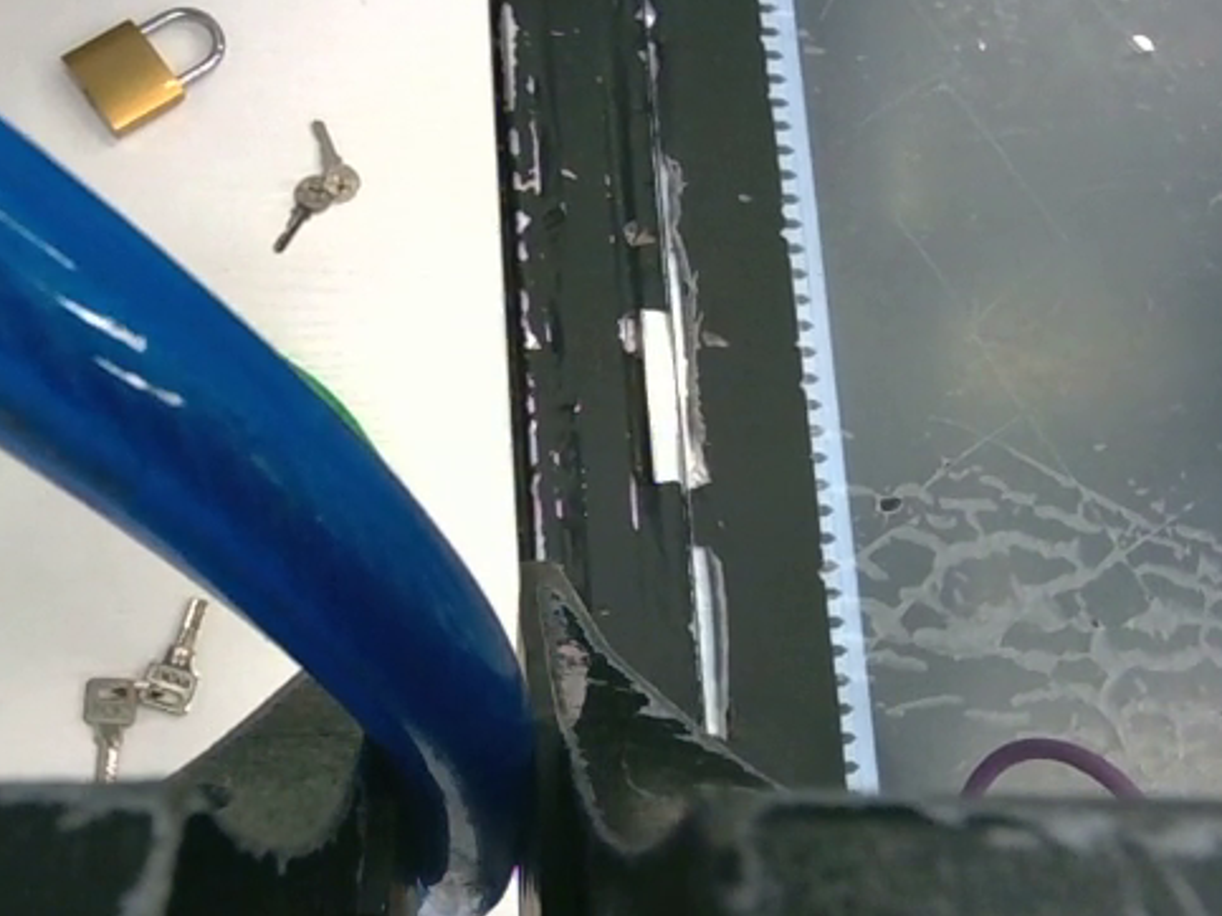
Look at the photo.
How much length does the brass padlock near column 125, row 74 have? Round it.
2 inches

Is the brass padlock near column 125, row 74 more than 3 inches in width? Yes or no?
No

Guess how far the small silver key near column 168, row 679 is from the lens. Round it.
15 inches

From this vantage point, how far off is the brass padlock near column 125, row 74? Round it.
16 inches

